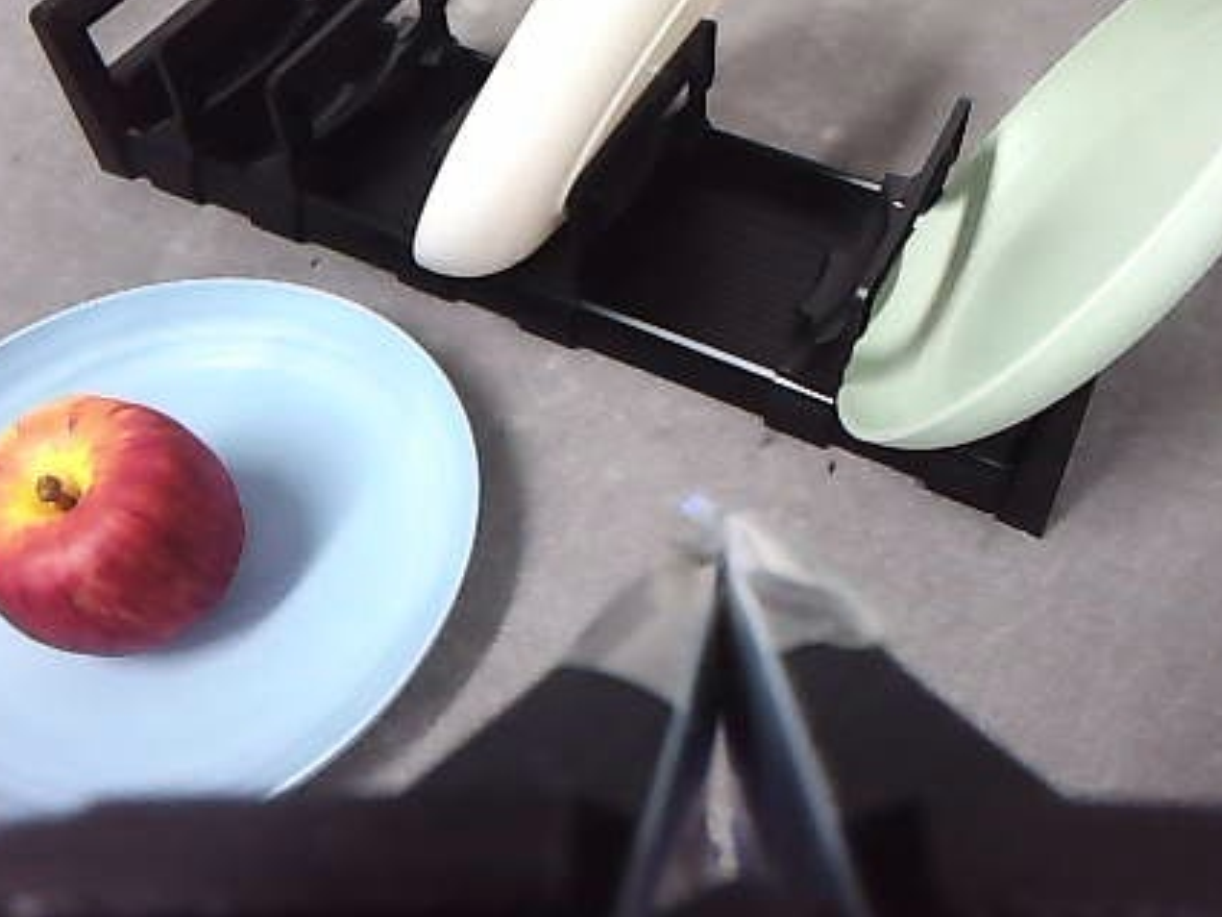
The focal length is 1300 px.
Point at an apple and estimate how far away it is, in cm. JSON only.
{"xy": [99, 520], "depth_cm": 35.2}
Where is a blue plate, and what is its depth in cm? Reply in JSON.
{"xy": [329, 477], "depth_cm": 43.3}
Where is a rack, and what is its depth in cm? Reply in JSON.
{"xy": [701, 258], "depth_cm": 50.1}
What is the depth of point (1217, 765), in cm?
37.8
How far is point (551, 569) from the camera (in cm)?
41.9
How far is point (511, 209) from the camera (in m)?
0.381
